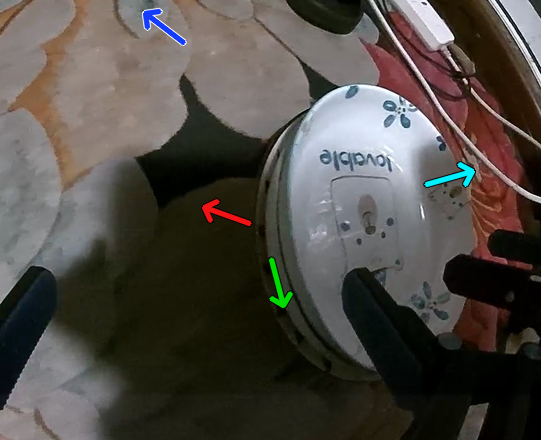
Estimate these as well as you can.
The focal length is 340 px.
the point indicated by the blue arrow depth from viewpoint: 22.1cm
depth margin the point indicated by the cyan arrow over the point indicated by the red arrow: 17.3cm
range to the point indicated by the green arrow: 18.3cm
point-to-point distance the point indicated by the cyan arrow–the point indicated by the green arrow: 34.0cm
